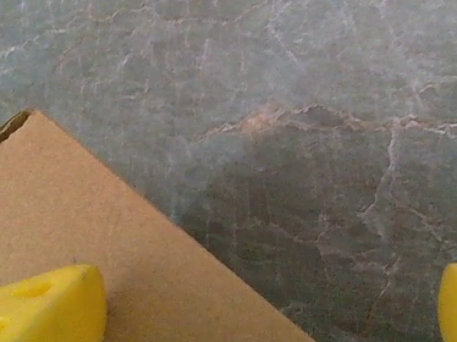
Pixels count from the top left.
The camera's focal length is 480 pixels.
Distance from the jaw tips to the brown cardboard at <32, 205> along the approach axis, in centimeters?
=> Around 1.3 centimeters to go.
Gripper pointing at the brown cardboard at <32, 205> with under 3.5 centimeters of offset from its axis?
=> No
